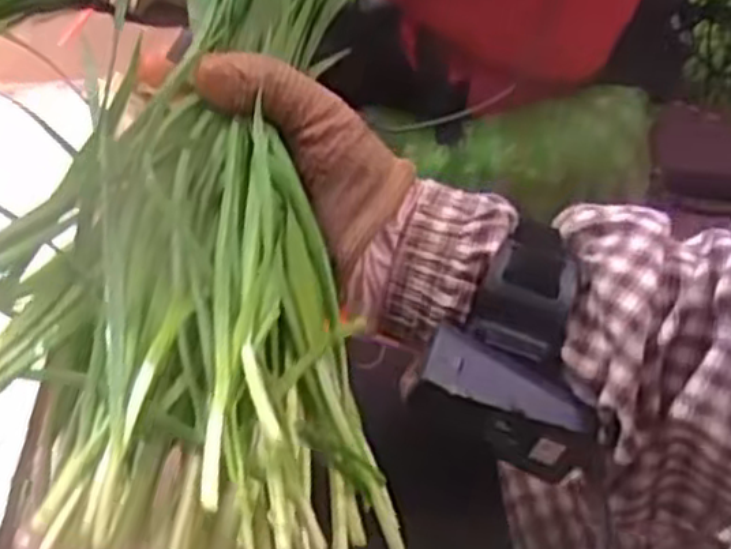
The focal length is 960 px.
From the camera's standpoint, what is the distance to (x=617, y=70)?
1191mm

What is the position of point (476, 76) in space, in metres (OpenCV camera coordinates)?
(0.129, -0.233, 1.118)

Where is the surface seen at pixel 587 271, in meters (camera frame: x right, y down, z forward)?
(0.086, -0.002, 0.378)

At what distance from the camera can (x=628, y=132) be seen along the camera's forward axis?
1133 mm

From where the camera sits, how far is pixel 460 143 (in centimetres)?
109.5

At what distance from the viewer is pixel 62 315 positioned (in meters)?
0.326

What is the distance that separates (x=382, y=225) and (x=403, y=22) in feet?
2.411

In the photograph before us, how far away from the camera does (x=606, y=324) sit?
1.185 ft

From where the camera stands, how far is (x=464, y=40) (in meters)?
1.091

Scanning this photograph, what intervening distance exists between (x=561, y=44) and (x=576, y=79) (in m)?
0.056

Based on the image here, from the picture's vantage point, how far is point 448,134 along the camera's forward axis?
43.05 inches

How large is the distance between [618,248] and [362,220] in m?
0.099

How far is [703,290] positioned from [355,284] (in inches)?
5.17

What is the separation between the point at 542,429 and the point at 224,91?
175mm

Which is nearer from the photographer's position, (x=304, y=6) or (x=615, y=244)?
(x=615, y=244)

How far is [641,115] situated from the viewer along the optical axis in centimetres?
114.6

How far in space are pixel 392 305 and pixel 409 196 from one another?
0.045m

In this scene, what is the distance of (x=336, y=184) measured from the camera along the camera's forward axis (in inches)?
15.01

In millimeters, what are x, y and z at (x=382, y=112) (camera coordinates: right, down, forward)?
(20, -196, 1145)
